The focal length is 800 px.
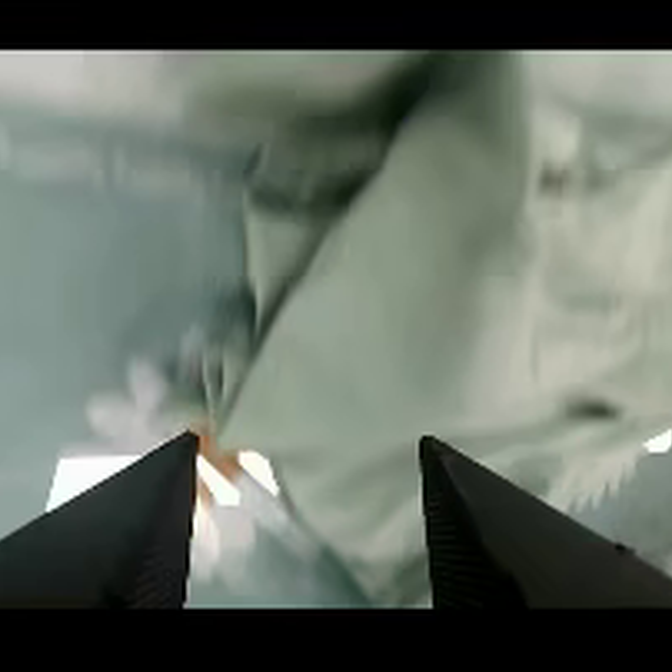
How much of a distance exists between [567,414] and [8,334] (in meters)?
0.33

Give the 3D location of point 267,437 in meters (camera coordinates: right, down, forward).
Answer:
(-0.028, 0.042, 0.327)

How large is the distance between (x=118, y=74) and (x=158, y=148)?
2.7 cm

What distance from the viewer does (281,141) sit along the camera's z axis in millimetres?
277

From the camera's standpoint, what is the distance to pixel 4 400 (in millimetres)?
248

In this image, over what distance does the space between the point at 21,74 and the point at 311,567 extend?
0.25 meters

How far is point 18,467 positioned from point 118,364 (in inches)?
1.82

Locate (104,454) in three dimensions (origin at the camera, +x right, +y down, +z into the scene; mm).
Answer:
(-81, 41, 279)

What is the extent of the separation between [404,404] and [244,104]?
165 mm

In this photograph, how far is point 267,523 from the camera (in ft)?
1.13

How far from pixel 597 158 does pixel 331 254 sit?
0.16 metres

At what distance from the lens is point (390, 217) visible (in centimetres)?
32.5

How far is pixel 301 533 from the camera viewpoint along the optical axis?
36.2 cm

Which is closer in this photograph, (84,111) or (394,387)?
(84,111)

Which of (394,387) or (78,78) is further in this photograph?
(394,387)

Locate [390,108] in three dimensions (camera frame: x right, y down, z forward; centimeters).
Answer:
(2.0, -8.5, 29.9)

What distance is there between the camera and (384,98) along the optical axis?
29.5 centimetres

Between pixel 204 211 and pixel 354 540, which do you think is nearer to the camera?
pixel 204 211

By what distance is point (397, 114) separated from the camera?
11.88 inches

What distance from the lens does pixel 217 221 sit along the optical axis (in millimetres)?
275

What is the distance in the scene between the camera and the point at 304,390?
0.33 metres
